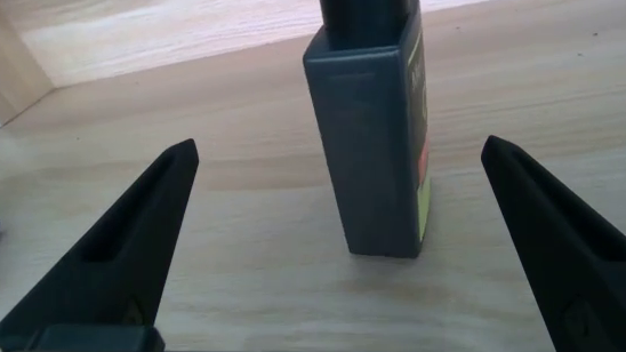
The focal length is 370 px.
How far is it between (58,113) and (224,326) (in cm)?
39.0

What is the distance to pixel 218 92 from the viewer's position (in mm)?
351

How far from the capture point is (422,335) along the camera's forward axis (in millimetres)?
133

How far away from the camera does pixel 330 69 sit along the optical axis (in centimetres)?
12.1

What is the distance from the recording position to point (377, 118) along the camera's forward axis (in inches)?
5.02

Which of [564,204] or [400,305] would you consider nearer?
[564,204]

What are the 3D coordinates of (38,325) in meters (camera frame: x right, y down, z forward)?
(-0.046, 0.025, 0.064)

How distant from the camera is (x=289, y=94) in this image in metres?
0.312

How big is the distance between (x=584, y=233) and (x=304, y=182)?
147 millimetres

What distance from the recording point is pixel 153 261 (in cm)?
8.9

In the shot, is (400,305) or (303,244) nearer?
(400,305)

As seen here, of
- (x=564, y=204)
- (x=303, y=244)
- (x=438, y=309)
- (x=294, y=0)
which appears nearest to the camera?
(x=564, y=204)

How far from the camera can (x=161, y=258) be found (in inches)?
3.69

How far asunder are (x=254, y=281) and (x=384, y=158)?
81 mm

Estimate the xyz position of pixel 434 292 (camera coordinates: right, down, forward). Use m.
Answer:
(0.048, 0.045, 0.146)

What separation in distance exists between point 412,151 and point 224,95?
0.245m

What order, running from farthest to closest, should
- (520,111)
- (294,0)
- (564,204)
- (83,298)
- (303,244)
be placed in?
(294,0) → (520,111) → (303,244) → (564,204) → (83,298)

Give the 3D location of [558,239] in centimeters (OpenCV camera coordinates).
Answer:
(5.5, 1.4, 8.3)

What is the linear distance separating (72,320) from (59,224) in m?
0.213

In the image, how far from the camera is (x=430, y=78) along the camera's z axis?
29.5cm

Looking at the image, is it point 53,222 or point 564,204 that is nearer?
point 564,204

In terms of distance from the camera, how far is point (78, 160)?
0.307 metres

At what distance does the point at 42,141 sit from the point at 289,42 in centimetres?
27.5
